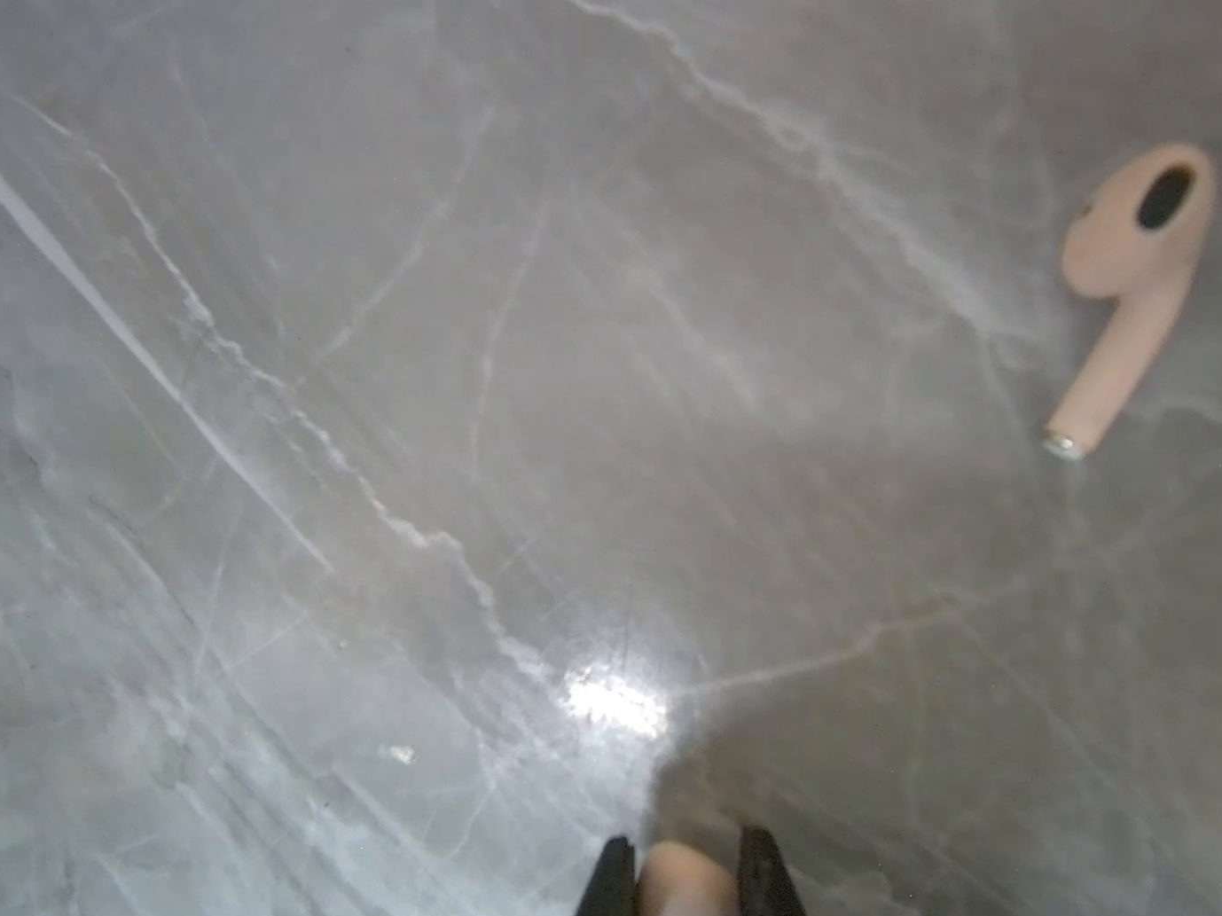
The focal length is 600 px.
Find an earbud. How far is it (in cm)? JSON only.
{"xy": [1135, 234], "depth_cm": 6.4}
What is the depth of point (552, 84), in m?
0.092
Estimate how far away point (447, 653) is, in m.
0.110
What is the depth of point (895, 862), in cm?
9.4
